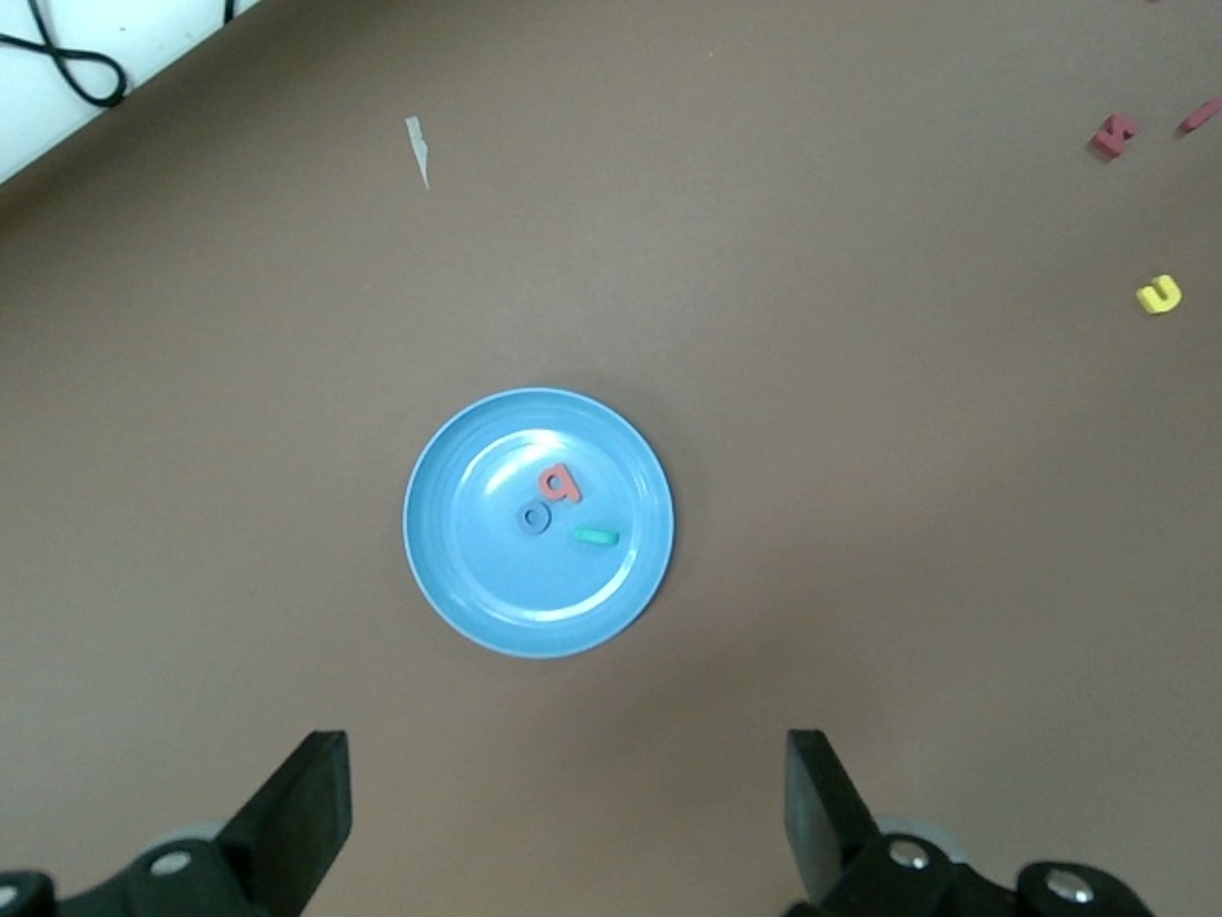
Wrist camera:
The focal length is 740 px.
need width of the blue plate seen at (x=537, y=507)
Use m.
0.196 metres.
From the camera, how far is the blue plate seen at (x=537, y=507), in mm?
554 millimetres.
